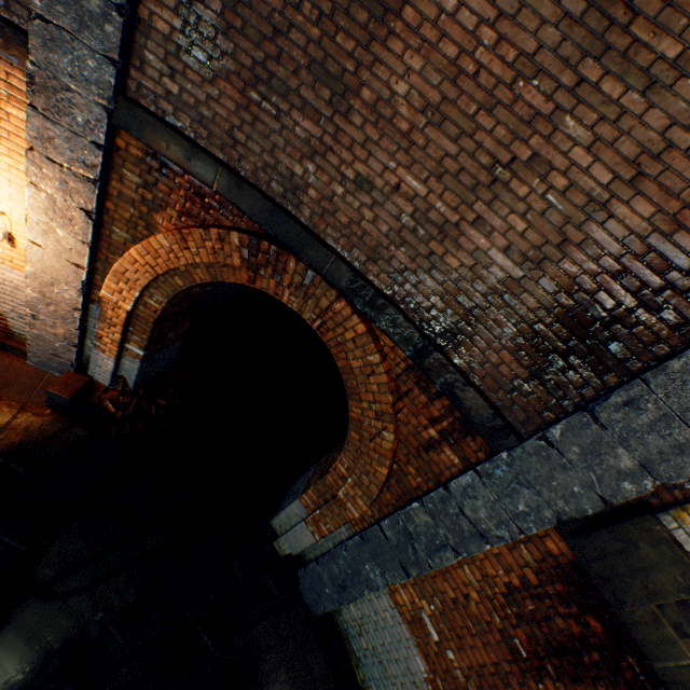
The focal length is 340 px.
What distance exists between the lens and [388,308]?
11.1 feet

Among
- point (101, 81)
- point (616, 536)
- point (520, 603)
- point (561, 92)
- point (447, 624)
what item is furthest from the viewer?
point (447, 624)

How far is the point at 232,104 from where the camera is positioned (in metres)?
3.12

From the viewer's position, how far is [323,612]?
5215 millimetres

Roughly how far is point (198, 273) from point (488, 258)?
328 centimetres

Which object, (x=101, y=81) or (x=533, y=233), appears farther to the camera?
(x=101, y=81)

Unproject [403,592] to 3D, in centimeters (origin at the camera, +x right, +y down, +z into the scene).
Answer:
(73, 305, 426)

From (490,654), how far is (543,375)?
2.97 meters

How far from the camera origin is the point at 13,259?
4.41 meters

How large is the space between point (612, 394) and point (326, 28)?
3.50 metres

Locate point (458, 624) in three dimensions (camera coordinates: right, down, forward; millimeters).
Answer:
(1238, 3046, 3756)

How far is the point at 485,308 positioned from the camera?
120 inches

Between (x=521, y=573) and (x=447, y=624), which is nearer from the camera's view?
(x=521, y=573)

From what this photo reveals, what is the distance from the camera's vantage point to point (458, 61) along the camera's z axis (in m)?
2.51

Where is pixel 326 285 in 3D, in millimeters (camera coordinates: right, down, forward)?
(-194, -615, 3549)

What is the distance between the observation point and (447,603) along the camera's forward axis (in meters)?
3.84

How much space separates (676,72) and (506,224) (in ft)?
3.91

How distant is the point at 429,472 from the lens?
3.78 m

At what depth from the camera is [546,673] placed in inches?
124

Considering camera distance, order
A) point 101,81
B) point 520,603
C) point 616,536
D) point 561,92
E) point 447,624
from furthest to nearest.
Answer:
1. point 447,624
2. point 520,603
3. point 101,81
4. point 616,536
5. point 561,92

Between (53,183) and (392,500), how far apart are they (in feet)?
16.8

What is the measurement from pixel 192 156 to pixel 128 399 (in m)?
4.35

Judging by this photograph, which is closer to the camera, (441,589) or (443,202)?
(443,202)
